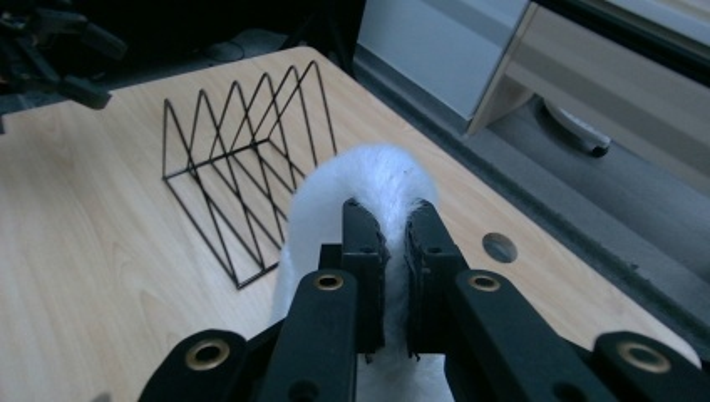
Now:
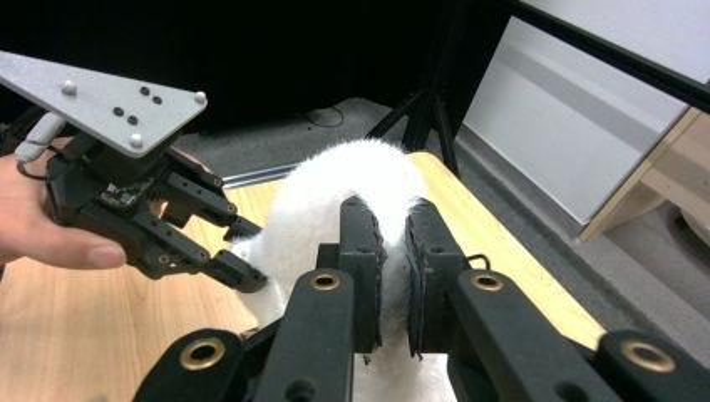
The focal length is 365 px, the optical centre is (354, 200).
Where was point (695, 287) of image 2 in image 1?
[553, 158]
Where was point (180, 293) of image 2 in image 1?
[104, 160]
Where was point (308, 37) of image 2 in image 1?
out of view
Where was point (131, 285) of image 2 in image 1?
[58, 159]
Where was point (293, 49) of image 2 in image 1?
out of view
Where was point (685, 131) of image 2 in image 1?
[529, 24]
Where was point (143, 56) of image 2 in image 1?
out of view
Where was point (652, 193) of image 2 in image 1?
[519, 86]
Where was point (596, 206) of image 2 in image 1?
[476, 102]
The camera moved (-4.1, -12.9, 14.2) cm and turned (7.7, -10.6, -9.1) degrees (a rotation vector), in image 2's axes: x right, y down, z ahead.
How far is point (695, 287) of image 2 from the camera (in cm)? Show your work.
In image 1: (553, 158)
Lens distortion: small
Corrected for the turn = (553, 158) rotated by (-7.7, 10.6, 9.1) degrees = (652, 247)
Shift in x = 652 - 695 = -43 px
Pixels from centre = 652 - 354 = 298 px
Depth = (focal length × move right - pixels from centre × move ahead) / shift = (365 × (-4.1) - 298 × 14.2) / (-43) = (-1496.5 - 4231.6) / (-43) = -5728.1 / (-43) = 133.2 cm
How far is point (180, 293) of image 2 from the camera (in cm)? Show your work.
In image 1: (104, 160)
Lens distortion: small
Corrected for the turn = (104, 160) rotated by (-7.7, 10.6, 9.1) degrees = (199, 181)
Shift in y = 181 - 293 = -112 px
Pixels from centre = 181 - 200 = -19 px
Depth = (focal length × move down - pixels from centre × move ahead) / shift = (365 × (-12.9) - (-19) × 14.2) / (-112) = (-4708.5 - (-269.8)) / (-112) = -4438.7 / (-112) = 39.6 cm
